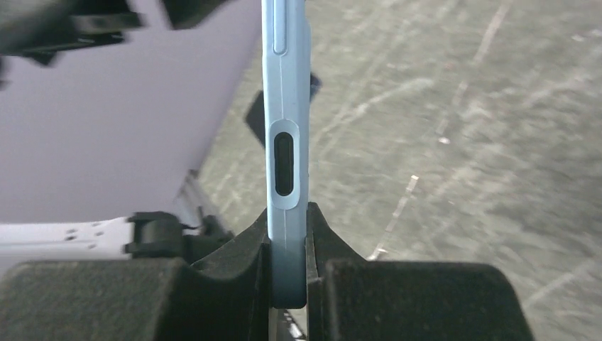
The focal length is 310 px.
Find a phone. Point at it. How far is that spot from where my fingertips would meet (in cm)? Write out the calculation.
Where the fingertips would meet: pixel (294, 207), depth ≈ 14.9 cm
Phone: pixel (285, 26), depth ≈ 8.3 cm
Forward = object depth - fingertip depth = 8.3 - 14.9 = -6.6 cm
Right of the fingertips ≈ 0.0 cm
Down from the fingertips ≈ -5.7 cm
Total distance = √(forward² + right² + down²) = √((-6.6)² + 0.0² + (-5.7)²) = 8.7 cm
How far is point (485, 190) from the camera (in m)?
0.252
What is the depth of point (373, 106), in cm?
37.1
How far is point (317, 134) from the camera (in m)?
0.432
